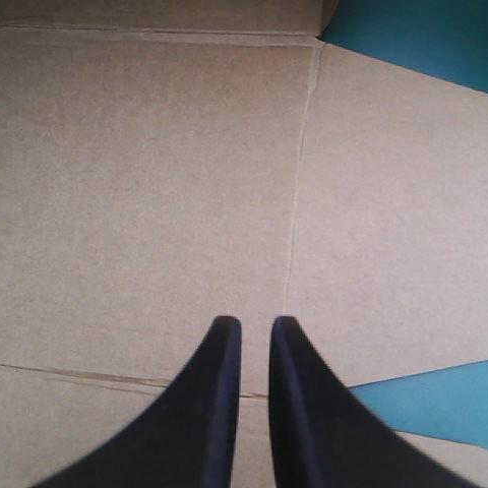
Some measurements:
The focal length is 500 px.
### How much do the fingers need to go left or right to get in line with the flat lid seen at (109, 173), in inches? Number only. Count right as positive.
-2.8

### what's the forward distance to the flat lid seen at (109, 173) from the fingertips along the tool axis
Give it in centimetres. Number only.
13.7

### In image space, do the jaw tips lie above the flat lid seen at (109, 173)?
no

